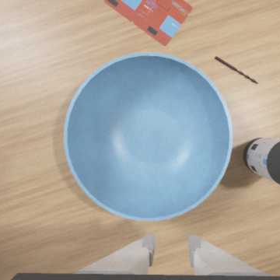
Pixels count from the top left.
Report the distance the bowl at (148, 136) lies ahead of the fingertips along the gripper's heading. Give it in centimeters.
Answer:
12.8 centimeters along the approach axis.
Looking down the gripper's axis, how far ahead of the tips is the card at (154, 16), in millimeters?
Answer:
135 millimeters or so.
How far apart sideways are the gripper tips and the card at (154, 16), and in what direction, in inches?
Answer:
About 0.8 inches to the left.
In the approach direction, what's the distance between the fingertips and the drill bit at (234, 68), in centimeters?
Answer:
About 13.3 centimeters along the axis.
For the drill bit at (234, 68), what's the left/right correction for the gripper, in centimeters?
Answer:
Probably 7.0 centimeters to the right.
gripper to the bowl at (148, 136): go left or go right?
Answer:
The answer is left.
